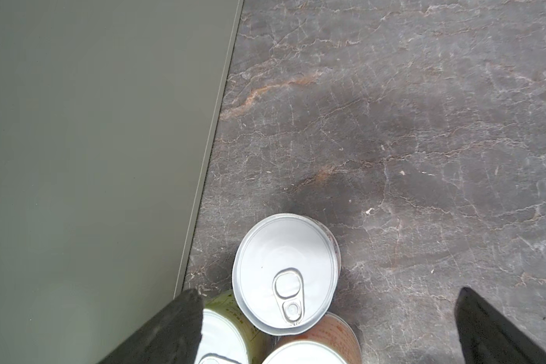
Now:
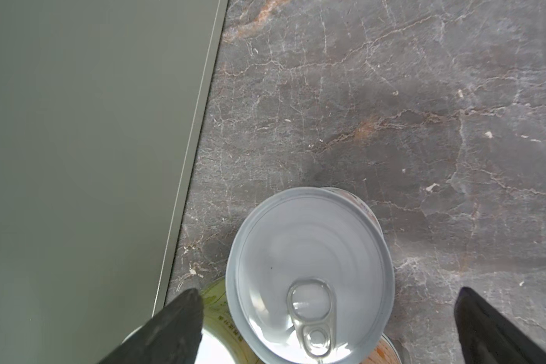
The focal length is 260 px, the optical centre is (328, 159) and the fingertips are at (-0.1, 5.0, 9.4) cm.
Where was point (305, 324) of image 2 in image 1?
[284, 301]
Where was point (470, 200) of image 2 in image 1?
[394, 217]
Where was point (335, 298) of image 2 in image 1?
[303, 281]
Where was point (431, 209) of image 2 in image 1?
[370, 226]
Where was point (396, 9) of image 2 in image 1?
[338, 95]
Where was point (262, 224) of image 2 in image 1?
[255, 239]
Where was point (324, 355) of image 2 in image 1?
[297, 320]
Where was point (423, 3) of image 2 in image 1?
[355, 91]
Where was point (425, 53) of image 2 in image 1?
[358, 122]
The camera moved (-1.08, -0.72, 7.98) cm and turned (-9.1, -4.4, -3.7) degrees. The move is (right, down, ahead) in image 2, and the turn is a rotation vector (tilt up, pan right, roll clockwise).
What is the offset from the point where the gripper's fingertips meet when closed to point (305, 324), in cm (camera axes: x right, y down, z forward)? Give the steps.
In image 1: (284, 301)
Lens distortion: small
With the camera's turn undone = (284, 301) rotated by (9.1, 4.4, 3.7) degrees = (300, 248)
Shift in y = 248 - 324 = -76 px
Pixels from centre = 248 - 159 = 89 px
Depth = (focal length × move down - pixels from centre × move ahead) / shift = (260 × (-0.72) - 89 × 7.98) / (-76) = (-187.2 - 710.22) / (-76) = -897.42 / (-76) = 11.8 cm
Right of the camera ≈ -1.1 cm
Down from the camera ≈ 7.0 cm
From the fingertips = (right, down, depth) - fingertips = (-1.1, 7.0, 11.8) - (-0.1, 5.0, 9.4) = (-1.0, 2.0, 2.4) cm
Between the fingers? no
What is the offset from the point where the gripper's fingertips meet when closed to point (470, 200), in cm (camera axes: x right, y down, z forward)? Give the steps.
In image 1: (394, 217)
Lens distortion: small
With the camera's turn undone = (394, 217) rotated by (9.1, 4.4, 3.7) degrees = (411, 180)
Shift in x = 411 - 470 = -59 px
Pixels from centre = 411 - 328 = 83 px
Depth = (focal length × move right - pixels from centre × move ahead) / shift = (260 × (-1.08) - 83 × 7.98) / (-59) = (-280.8 - 662.34) / (-59) = -943.14 / (-59) = 16.0 cm
Right of the camera = (x - centre x) × depth / focal length = (470 - 328) × 16.0 / 260 = 8.7 cm
Down from the camera = (y - centre y) × depth / focal length = (200 - 159) × 16.0 / 260 = 2.5 cm
From the fingertips = (right, down, depth) - fingertips = (8.7, 2.5, 16.0) - (-0.1, 5.0, 9.4) = (8.8, -2.5, 6.6) cm
Between the fingers? no
